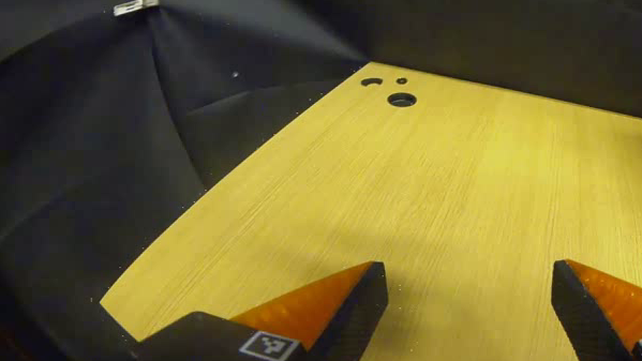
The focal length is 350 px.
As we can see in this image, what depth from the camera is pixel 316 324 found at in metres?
0.116

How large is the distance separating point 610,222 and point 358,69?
62.0 cm

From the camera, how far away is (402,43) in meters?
0.614

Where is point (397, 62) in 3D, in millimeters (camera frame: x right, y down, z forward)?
(150, -279, 666)

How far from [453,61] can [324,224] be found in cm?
43.6

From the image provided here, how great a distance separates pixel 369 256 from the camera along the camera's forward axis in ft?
1.220

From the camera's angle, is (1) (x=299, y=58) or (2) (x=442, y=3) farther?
(1) (x=299, y=58)

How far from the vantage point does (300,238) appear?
40.4cm

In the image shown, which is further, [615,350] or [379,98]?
[379,98]

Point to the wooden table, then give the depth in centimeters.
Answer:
[461, 171], 45.0 centimeters

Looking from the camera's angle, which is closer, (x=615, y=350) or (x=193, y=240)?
(x=615, y=350)

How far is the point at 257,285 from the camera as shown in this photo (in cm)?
36.2

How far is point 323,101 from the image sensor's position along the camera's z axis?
645 mm

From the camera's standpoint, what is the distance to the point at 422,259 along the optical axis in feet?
1.170

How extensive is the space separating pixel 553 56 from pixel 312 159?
456mm

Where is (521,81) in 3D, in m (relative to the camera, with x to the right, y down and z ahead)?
(0.367, -0.207, 0.532)

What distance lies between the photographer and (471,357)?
0.862 ft

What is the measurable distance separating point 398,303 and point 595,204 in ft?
1.001
